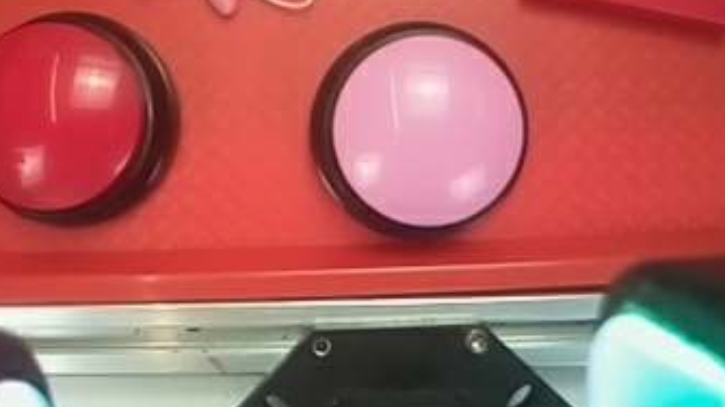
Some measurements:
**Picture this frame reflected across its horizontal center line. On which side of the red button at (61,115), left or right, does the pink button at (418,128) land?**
Right

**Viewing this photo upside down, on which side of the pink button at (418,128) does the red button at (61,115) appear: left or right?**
Right

